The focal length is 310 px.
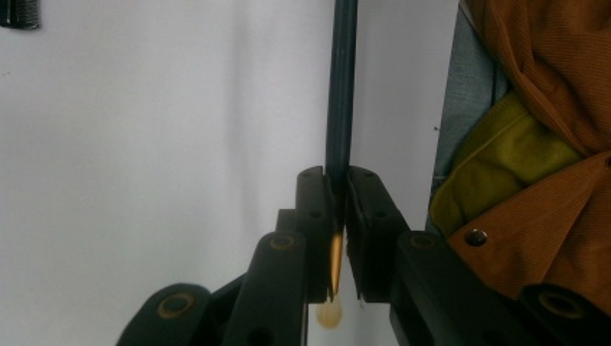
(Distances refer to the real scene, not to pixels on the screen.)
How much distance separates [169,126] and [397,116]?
119 millimetres

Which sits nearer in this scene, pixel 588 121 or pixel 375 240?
pixel 375 240

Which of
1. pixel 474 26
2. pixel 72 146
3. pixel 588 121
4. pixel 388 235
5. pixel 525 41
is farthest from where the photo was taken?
pixel 474 26

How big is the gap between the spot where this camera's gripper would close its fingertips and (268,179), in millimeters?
58

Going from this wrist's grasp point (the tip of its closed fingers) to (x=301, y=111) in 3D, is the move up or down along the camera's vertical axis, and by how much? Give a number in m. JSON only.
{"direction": "up", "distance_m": 0.038}

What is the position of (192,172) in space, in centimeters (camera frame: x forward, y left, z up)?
(15.9, 5.7, 0.0)

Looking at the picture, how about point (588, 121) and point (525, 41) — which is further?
point (525, 41)

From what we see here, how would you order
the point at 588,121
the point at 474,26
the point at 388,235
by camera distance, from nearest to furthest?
the point at 388,235 < the point at 588,121 < the point at 474,26

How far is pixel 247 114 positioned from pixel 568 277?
0.759 ft

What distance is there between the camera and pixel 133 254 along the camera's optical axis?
157mm

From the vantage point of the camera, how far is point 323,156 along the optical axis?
165 mm

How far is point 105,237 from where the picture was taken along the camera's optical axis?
156 millimetres

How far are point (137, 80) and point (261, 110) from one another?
0.06 meters

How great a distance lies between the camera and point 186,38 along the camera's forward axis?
0.518 feet

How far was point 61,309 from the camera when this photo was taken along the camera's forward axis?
0.506 feet

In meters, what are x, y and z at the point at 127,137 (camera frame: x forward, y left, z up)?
(0.156, 0.089, 0.017)

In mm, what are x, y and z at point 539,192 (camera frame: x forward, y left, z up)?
(198, -150, -13)

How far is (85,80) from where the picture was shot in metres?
0.15

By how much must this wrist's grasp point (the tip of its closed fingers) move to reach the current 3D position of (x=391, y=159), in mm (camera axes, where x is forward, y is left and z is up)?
(54, -36, 14)

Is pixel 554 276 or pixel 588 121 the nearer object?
pixel 588 121

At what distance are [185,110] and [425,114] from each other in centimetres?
12.6

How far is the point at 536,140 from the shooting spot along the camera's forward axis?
205mm

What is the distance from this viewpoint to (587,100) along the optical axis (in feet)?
0.60

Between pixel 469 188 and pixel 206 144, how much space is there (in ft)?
0.63

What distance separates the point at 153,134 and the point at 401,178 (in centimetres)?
13.1

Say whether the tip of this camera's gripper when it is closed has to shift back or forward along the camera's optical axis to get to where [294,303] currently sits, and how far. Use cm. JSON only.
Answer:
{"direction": "back", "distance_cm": 5.9}

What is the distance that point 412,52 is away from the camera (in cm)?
16.7
